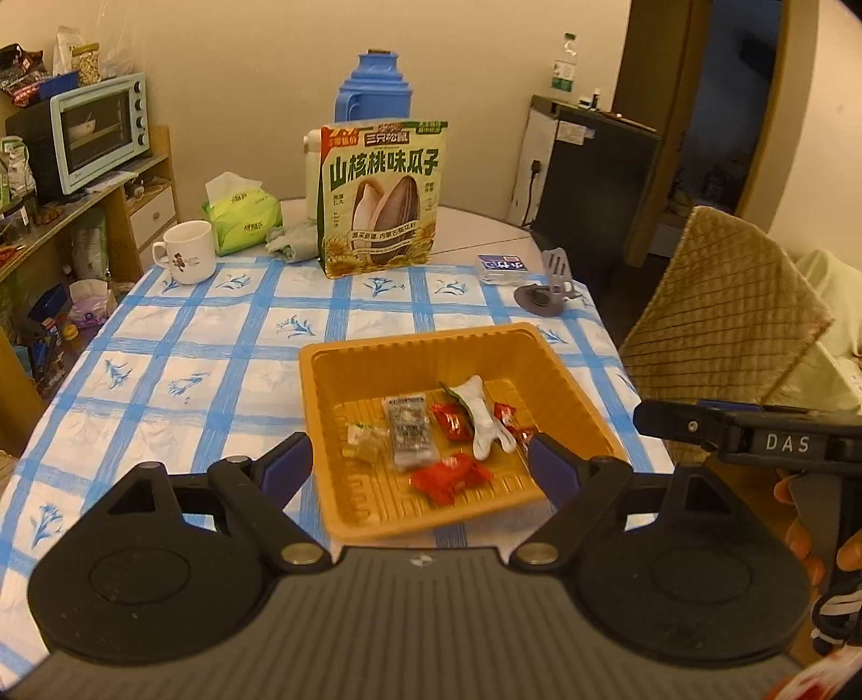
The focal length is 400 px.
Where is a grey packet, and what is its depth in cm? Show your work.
Location: (410, 431)
Endpoints: (390, 434), (430, 428)
Apparent size = √((430 − 390)² + (434 − 428)²) = 40 px
True size ≈ 4.0 cm
Depth = focal length × true size / apparent size = 400 × 4.0 / 40 = 40.0 cm
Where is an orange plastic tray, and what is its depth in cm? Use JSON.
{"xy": [345, 372], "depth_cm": 41.7}
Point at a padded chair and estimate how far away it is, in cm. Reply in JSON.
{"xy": [717, 323], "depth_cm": 70.2}
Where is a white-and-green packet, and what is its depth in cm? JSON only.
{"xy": [485, 418], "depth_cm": 40.4}
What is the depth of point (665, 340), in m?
0.859
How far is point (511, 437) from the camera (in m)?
0.388
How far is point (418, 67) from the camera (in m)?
1.006
